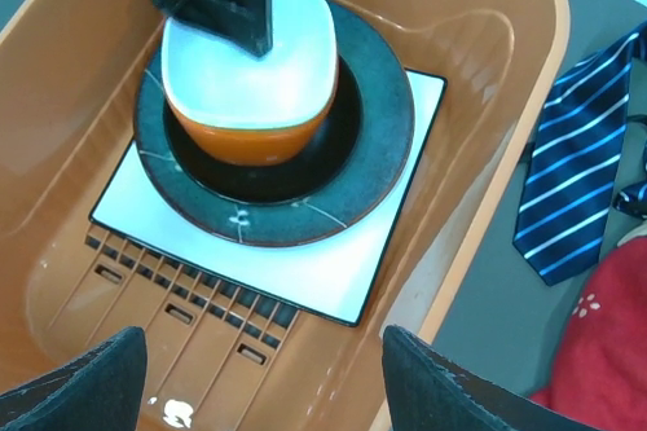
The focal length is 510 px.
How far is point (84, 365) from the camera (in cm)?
10.8
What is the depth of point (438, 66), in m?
0.40
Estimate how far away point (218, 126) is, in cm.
31.6
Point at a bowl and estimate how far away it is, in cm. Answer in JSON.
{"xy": [252, 109], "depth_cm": 31.8}
